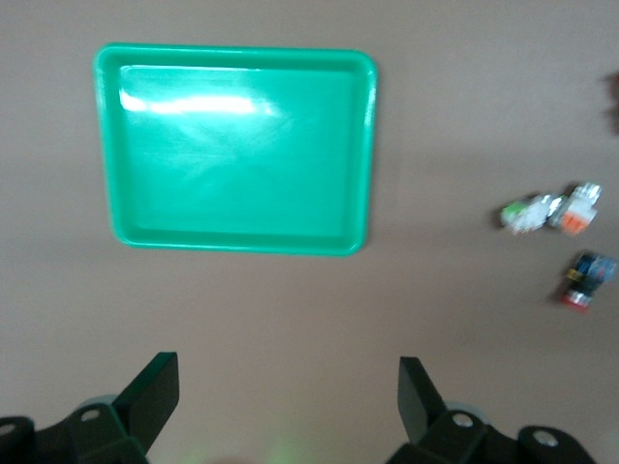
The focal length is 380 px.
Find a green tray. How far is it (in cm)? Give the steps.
Location: (237, 149)
Endpoints: (104, 145), (371, 153)
Span in the image = √((371 - 104)² + (153 - 145)²) = 267 px
Physical span ≈ 33.3 cm
Depth = focal length × physical span / span in the image = 380 × 33.3 / 267 = 47.4 cm
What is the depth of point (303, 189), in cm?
50.0
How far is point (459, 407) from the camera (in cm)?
59.2
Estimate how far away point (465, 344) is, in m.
0.561
